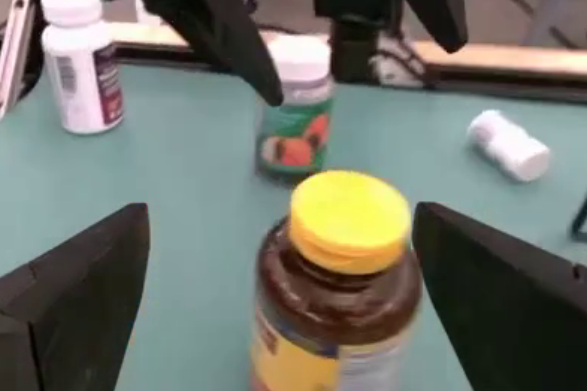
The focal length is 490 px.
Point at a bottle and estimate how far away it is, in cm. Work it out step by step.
Location: (76, 39)
Edges: (47, 65), (113, 55)
Size in pixels = √((113 − 47)² + (65 − 55)²) = 67 px
Actual size ≈ 6.0 cm
Distance = focal length × actual size / size in pixels = 490 × 6.0 / 67 = 43.9 cm
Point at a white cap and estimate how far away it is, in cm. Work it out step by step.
Location: (70, 3)
Edges: (44, 7), (102, 7)
Size in pixels = 102 − 44 = 58 px
Actual size ≈ 4.9 cm
Distance = focal length × actual size / size in pixels = 490 × 4.9 / 58 = 41.4 cm
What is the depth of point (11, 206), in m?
0.386
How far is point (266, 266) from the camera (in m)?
0.204
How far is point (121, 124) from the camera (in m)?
0.487
